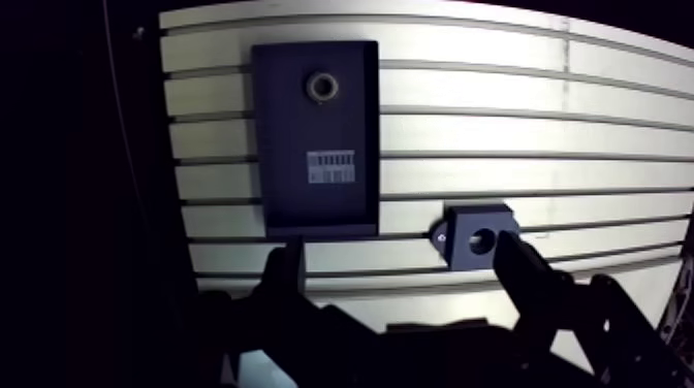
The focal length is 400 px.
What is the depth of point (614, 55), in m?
0.39
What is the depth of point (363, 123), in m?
0.41
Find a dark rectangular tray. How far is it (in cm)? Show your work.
Pixel: (309, 134)
Opposite edges: (313, 42), (318, 238)
Apparent size = √((318 − 313)² + (238 − 42)²) = 196 px
True size ≈ 21.0 cm
Distance from the camera = focal length × true size ÷ apparent size = 400 × 21.0 ÷ 196 = 42.9 cm
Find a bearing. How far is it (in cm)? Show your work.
Pixel: (325, 87)
Opposite edges: (306, 87), (338, 87)
Apparent size = 338 − 306 = 32 px
True size ≈ 3.2 cm
Distance from the camera = focal length × true size ÷ apparent size = 400 × 3.2 ÷ 32 = 40.0 cm
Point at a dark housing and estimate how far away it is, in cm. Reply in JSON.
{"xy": [461, 221], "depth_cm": 43.6}
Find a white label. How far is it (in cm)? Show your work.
Pixel: (332, 166)
Opposite edges: (307, 166), (354, 166)
Apparent size = 354 − 307 = 47 px
True size ≈ 5.1 cm
Distance from the camera = focal length × true size ÷ apparent size = 400 × 5.1 ÷ 47 = 43.4 cm
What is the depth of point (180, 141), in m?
0.42
